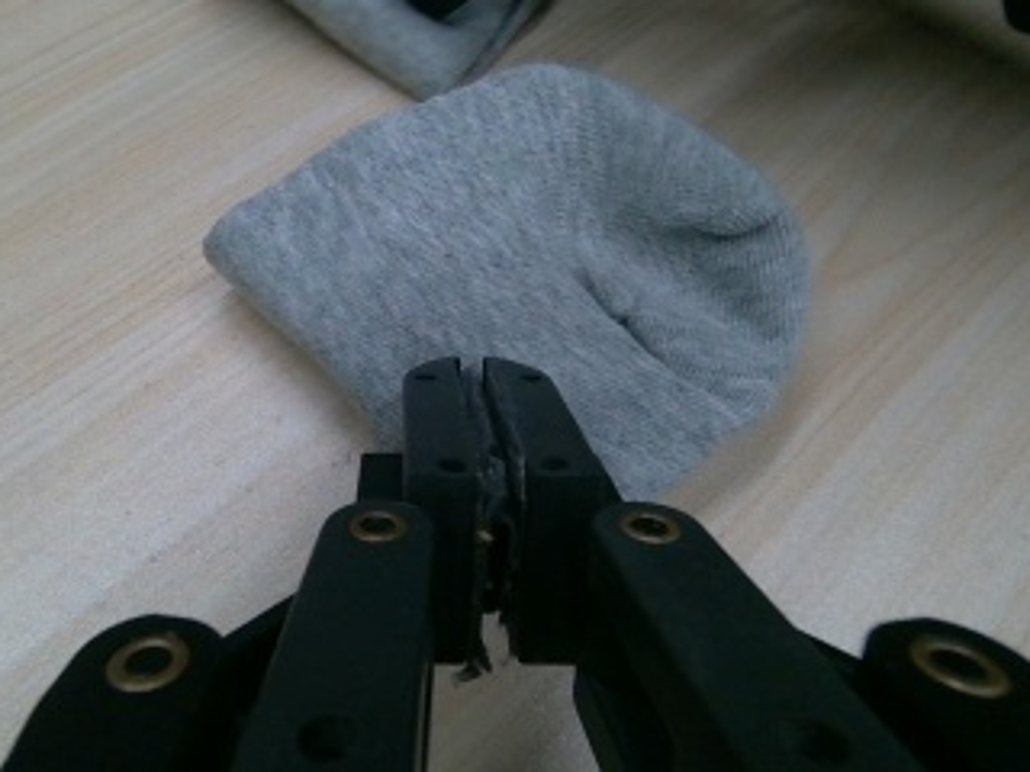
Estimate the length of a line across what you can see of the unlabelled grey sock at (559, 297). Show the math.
Physical size ≈ 7.3 cm
Opposite edges: (387, 116), (707, 451)
Size in pixels = √((707 - 387)² + (451 - 116)²) = 463 px
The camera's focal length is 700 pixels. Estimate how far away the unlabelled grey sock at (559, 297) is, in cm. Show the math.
Depth = focal length · physical size / size in pixels = 700 · 7.3 / 463 = 11.0 cm
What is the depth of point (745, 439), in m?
0.11
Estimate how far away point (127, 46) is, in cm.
16.8
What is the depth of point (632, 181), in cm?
11.2
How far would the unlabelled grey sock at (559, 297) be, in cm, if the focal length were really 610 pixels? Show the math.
Depth = focal length · physical size / size in pixels = 610 · 7.3 / 463 = 9.6 cm
